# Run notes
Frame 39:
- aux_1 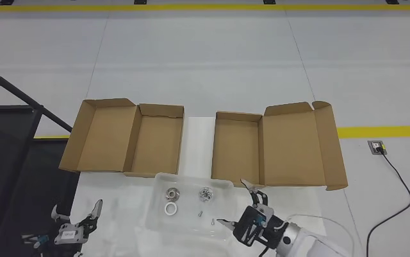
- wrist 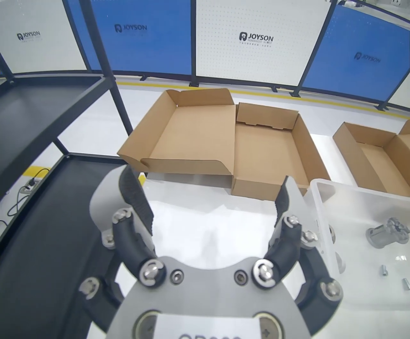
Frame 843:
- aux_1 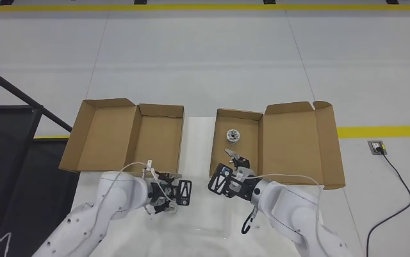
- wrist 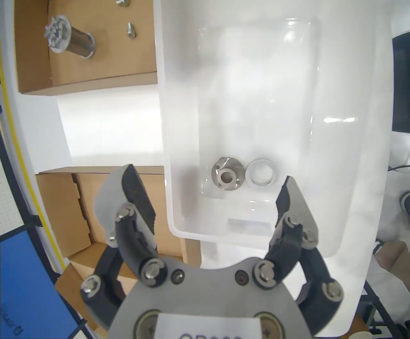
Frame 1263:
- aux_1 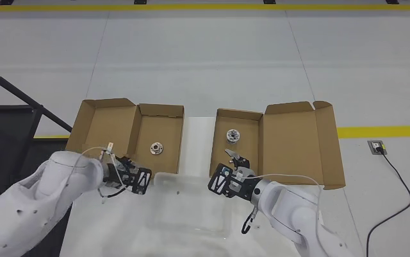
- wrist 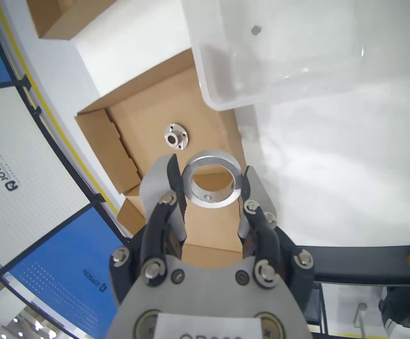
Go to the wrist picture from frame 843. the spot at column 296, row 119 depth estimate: 8.4 inches
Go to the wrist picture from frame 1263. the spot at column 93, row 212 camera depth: 69.8 inches
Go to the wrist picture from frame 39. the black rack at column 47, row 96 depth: 13.6 inches
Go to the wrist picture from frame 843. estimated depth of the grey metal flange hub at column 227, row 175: 9.6 inches
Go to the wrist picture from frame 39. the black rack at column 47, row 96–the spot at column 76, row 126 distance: 50.9 inches
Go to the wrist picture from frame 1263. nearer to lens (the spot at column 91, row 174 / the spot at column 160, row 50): the spot at column 160, row 50
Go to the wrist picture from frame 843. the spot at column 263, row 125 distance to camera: 8.9 inches
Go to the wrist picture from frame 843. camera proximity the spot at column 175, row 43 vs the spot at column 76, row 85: the spot at column 175, row 43
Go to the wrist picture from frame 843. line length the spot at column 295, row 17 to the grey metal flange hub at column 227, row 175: 9.1 inches
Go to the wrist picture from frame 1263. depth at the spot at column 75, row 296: 56.7 inches
